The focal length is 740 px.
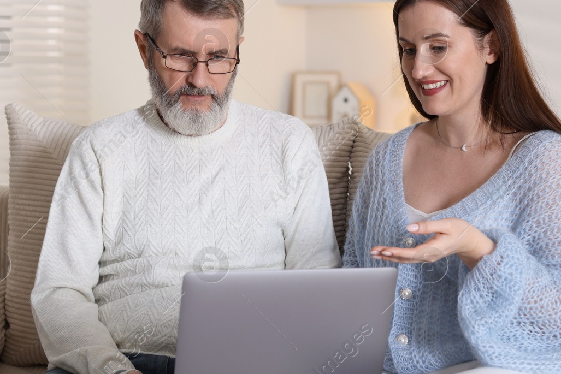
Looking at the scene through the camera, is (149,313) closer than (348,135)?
Yes

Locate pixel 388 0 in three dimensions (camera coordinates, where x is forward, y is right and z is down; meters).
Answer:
(3.45, 0.51, -0.88)

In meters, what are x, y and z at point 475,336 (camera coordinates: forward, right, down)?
(1.20, 0.32, 0.24)

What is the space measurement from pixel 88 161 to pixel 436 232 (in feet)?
2.52

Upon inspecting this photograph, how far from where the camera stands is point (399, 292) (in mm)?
1417

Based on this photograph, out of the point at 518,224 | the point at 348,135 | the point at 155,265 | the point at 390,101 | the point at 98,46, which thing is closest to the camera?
the point at 518,224

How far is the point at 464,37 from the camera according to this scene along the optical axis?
1384mm

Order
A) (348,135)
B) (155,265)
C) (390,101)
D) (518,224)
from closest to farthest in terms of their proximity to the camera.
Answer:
1. (518,224)
2. (155,265)
3. (348,135)
4. (390,101)

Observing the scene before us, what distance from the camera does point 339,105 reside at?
357cm

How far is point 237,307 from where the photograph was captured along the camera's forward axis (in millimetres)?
1053

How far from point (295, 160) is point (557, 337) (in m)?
0.66

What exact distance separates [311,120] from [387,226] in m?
2.28

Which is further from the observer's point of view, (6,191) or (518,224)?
(6,191)

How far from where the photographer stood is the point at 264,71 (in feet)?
11.7

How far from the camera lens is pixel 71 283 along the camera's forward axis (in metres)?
1.52

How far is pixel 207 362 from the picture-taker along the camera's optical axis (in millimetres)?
1102

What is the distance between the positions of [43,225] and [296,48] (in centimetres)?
226

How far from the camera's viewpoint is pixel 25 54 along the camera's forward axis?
280 cm

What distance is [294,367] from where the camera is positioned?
113 cm

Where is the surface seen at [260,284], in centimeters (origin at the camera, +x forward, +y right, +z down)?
(104, -3, 13)

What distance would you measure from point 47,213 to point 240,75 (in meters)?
1.76

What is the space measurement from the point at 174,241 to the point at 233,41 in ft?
1.41

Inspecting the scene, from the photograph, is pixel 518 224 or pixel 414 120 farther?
pixel 414 120
